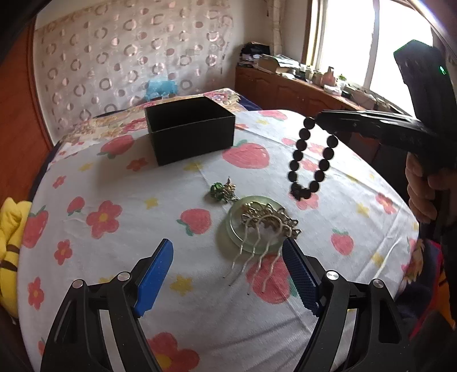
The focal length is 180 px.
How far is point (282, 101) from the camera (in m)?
1.495
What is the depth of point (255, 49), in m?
1.548
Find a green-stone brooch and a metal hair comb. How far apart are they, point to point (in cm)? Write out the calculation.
Green-stone brooch: at (221, 190), depth ≈ 20.6 cm
Metal hair comb: at (270, 212), depth ≈ 18.2 cm
Difference in the image plane ≈ 5.7 cm
Depth difference = 20.6 − 18.2 = 2.4 cm
Total distance = √(difference in the image plane² + depth difference²) = √(5.7² + 2.4²) = 6.2 cm
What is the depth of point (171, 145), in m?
0.229
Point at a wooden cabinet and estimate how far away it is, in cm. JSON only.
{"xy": [300, 91], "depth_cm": 126.1}
